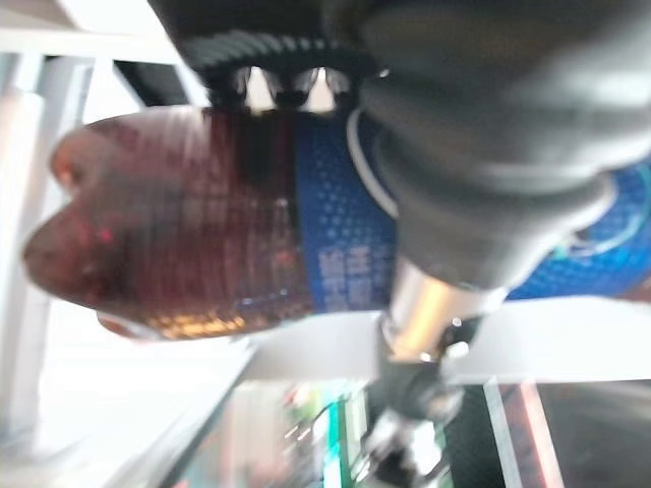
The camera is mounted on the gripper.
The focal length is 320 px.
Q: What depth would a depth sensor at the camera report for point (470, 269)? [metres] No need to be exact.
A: 0.07
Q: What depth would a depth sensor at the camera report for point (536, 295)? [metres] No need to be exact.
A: 0.11
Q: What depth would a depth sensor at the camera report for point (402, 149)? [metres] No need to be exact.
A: 0.06
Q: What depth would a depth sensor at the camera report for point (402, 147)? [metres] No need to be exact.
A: 0.06
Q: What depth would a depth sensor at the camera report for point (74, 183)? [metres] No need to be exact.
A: 0.09
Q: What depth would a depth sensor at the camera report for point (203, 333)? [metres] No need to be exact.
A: 0.10
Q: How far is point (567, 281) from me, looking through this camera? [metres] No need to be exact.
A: 0.10
